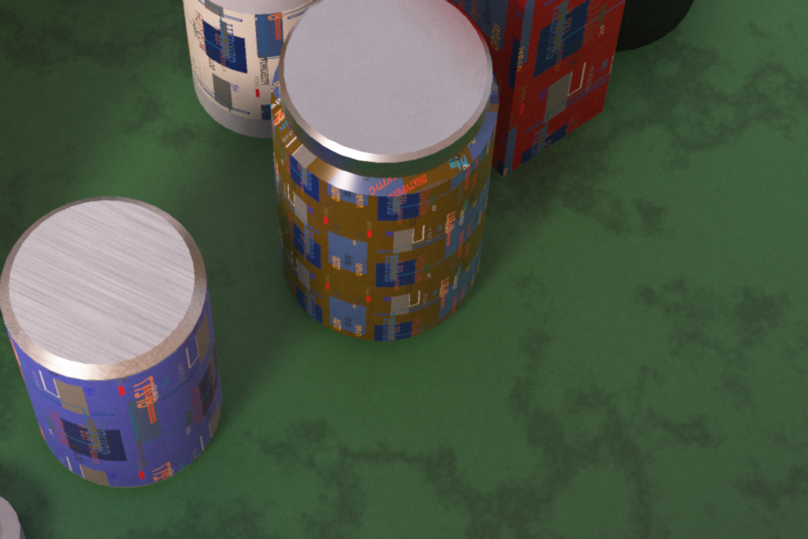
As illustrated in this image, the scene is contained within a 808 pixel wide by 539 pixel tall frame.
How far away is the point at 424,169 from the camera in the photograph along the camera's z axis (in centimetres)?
72.8

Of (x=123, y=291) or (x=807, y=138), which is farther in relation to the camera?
(x=807, y=138)

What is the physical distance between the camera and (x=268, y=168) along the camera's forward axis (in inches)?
34.72

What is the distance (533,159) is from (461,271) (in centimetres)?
9.2

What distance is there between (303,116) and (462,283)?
13.4cm

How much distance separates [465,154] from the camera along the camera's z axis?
738 millimetres

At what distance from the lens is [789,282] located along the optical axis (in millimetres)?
862

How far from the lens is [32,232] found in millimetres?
740

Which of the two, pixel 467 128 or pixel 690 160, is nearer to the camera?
pixel 467 128

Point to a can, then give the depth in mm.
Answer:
(114, 339), 720 mm

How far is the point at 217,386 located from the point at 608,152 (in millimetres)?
208

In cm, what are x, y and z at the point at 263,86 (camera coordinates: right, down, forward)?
(-5.8, -7.6, 85.2)

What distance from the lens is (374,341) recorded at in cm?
84.5

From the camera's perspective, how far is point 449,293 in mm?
824

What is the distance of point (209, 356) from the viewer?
76.7cm

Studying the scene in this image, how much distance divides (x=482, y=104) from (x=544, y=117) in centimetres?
13.6

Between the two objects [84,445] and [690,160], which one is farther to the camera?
[690,160]

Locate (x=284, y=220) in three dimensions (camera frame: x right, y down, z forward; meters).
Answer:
(-0.047, -0.019, 0.799)
